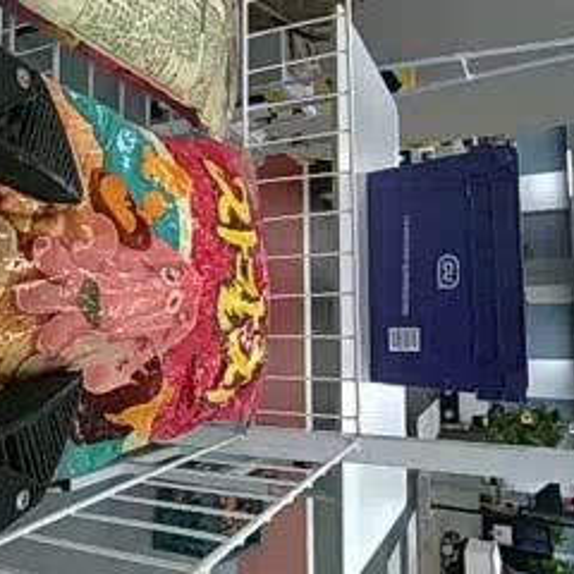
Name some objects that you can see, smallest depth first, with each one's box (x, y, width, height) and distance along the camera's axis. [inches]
blue plastic crate: [368, 146, 161, 253], 44.0 in
green potted plant: [483, 404, 84, 43], 315.1 in

